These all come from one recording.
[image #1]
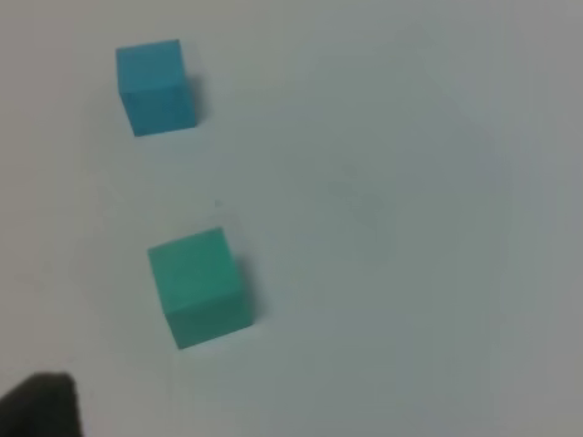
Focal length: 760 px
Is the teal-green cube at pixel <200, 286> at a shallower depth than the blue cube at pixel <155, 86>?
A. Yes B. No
A. Yes
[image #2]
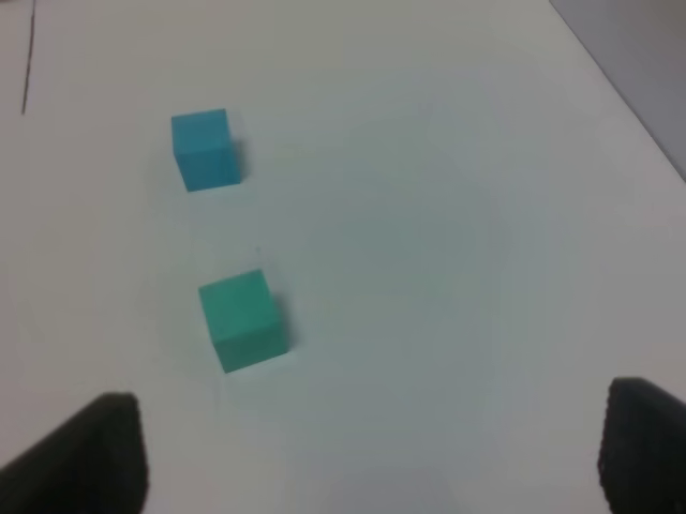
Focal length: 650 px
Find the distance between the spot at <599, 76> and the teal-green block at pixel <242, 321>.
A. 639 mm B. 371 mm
B. 371 mm
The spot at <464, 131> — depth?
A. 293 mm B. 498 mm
B. 498 mm
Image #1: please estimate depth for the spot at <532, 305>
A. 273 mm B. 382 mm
B. 382 mm
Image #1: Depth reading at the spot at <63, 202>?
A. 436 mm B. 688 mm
A. 436 mm
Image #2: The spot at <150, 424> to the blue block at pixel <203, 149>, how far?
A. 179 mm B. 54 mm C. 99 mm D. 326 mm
A. 179 mm
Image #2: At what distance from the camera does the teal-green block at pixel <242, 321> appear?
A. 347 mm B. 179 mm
A. 347 mm
